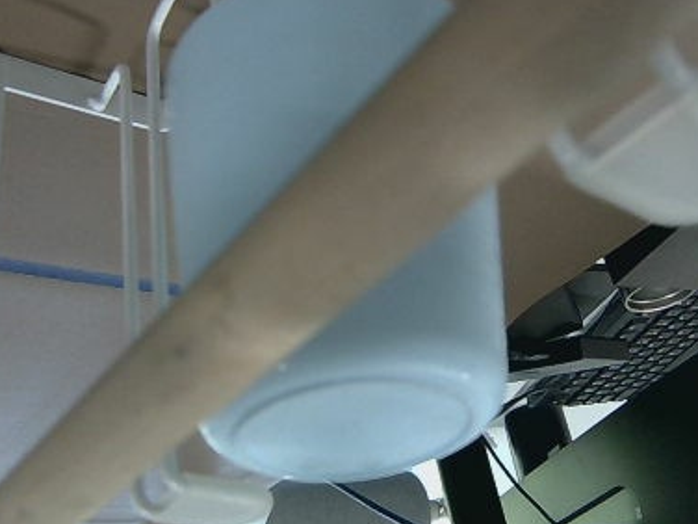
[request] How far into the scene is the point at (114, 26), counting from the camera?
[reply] 27.6 cm
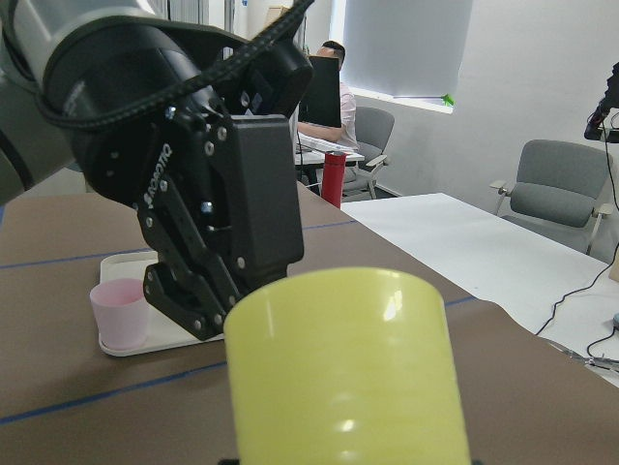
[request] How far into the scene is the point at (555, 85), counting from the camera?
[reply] 252.6 cm
